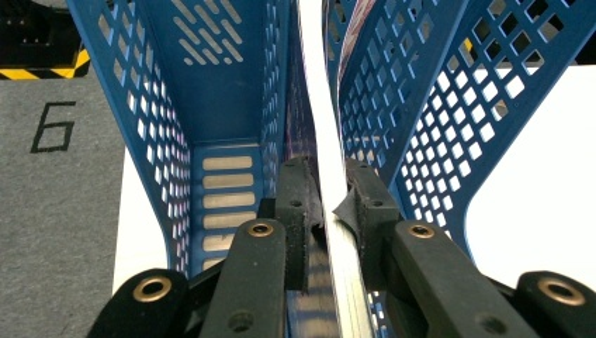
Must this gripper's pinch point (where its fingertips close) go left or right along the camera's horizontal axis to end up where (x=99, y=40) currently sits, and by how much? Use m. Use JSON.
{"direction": "left", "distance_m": 0.098}

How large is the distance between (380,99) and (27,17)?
1.450 m

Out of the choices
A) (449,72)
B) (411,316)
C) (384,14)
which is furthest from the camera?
(449,72)

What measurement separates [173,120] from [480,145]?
0.262 metres

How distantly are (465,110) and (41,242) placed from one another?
113.3 centimetres

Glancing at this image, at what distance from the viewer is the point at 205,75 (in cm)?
27.3

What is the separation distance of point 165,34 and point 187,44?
18 millimetres

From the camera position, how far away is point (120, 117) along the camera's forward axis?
15.2 cm

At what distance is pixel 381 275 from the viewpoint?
8.0 centimetres

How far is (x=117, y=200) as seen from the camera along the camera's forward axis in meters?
0.977

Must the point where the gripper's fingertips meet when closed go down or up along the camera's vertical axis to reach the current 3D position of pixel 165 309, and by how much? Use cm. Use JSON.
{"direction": "down", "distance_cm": 1.7}

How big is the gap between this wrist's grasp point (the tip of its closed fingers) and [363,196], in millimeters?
32

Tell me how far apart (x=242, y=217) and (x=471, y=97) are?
25.3 cm

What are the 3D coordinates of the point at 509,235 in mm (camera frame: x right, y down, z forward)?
(262, 82, 374)

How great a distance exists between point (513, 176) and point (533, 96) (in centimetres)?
26.8

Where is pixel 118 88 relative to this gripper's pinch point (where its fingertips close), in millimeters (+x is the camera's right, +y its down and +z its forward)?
(-100, -48, 39)

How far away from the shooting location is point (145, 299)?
55mm

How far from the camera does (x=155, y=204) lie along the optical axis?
0.662 feet

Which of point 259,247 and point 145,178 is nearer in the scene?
point 259,247

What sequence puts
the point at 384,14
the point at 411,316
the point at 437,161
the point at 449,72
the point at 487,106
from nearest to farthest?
the point at 411,316, the point at 384,14, the point at 487,106, the point at 449,72, the point at 437,161

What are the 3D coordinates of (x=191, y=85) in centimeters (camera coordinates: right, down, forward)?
(-9.8, -7.7, 28.1)

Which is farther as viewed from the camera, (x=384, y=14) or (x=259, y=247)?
(x=384, y=14)

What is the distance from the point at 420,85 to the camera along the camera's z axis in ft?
0.584

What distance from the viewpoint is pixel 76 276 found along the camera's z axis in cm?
86.3

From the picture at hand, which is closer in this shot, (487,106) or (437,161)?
(487,106)

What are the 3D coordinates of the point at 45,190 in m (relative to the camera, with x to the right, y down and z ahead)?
(-0.802, 0.069, 0.963)

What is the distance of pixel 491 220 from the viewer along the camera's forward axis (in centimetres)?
38.1
